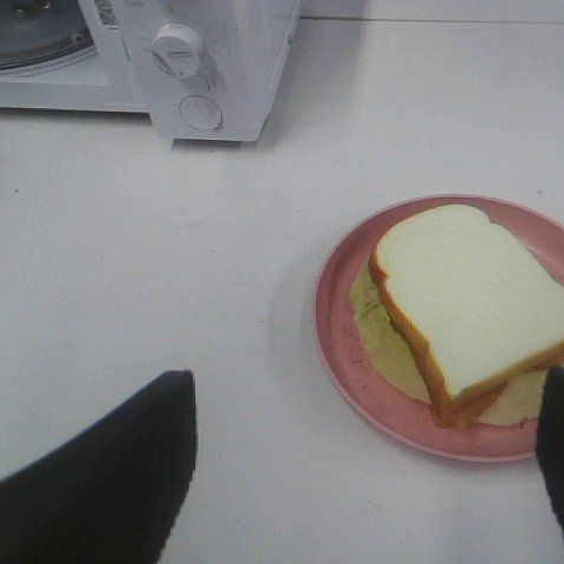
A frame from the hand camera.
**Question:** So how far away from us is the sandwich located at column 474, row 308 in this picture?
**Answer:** 14.3 inches

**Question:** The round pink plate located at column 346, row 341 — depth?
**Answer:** 15.6 inches

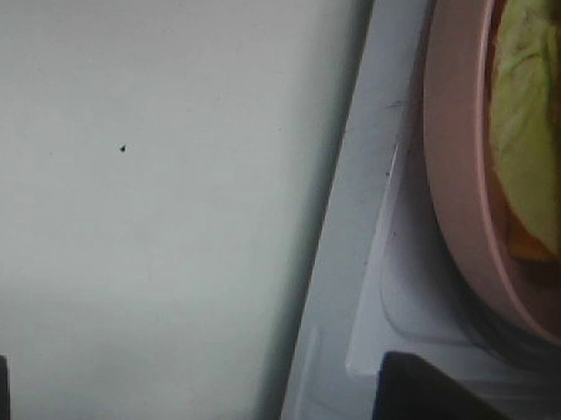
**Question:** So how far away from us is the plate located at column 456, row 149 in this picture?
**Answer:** 8.8 inches

